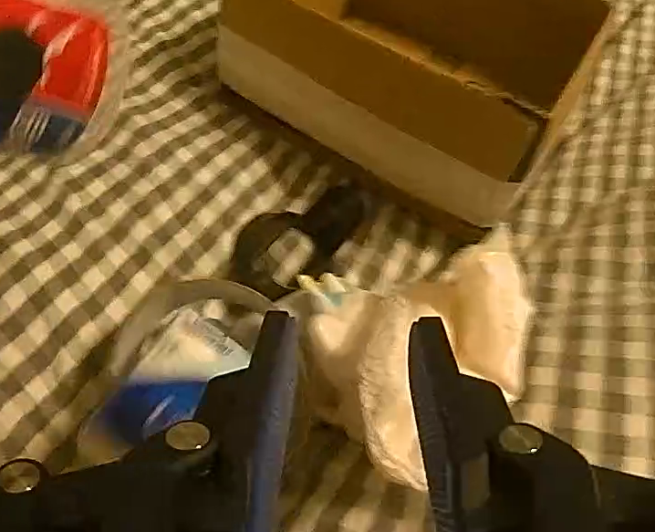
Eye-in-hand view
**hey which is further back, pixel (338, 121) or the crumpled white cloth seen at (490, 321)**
Pixel (338, 121).

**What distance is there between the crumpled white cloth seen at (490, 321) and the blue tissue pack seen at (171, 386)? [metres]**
Approx. 0.107 meters.

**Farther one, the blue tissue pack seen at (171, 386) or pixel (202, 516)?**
The blue tissue pack seen at (171, 386).

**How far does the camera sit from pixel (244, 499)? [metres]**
Approx. 0.076 meters.

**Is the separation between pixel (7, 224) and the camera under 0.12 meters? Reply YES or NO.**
NO.

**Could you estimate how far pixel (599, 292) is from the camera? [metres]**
Approx. 0.254 meters.

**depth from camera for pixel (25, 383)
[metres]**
Approx. 0.219 meters.

